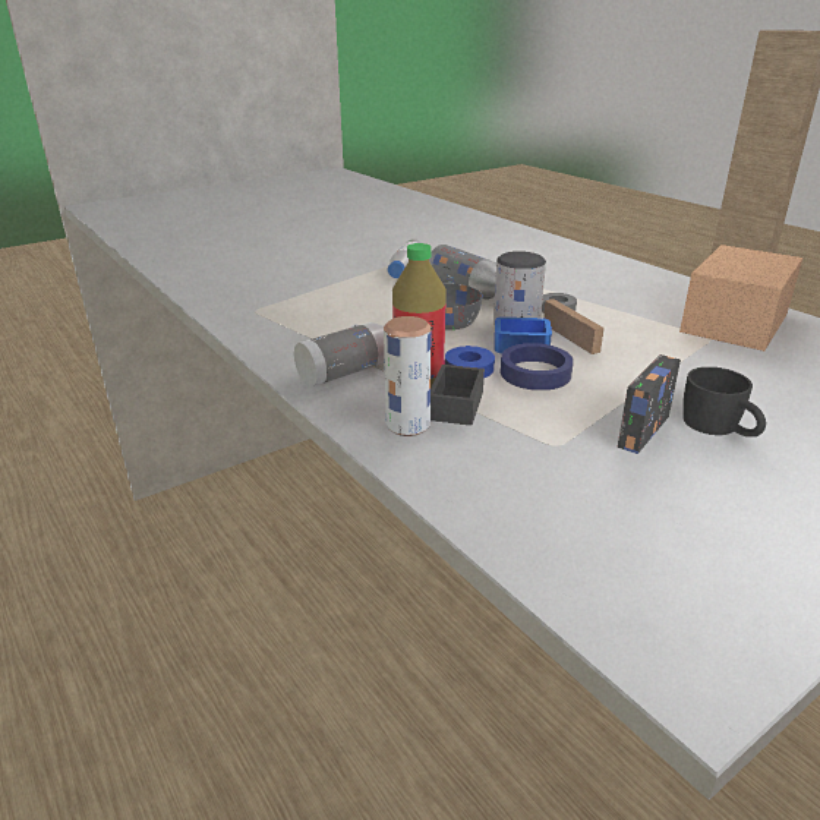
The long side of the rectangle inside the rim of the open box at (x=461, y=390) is 0.08 meters.
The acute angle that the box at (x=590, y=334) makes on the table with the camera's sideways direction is 66°.
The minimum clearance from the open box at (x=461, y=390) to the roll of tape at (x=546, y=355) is 0.04 meters.
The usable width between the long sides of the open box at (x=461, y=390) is 0.04 meters.
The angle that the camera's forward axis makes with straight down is 60°.
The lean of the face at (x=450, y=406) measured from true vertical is 1°.
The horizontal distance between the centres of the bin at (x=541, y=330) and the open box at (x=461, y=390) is 0.21 meters.
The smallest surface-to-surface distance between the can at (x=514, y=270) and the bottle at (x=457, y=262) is 0.02 meters.
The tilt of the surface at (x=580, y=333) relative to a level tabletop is 90°.
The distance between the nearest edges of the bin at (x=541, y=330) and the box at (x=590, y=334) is 0.03 meters.
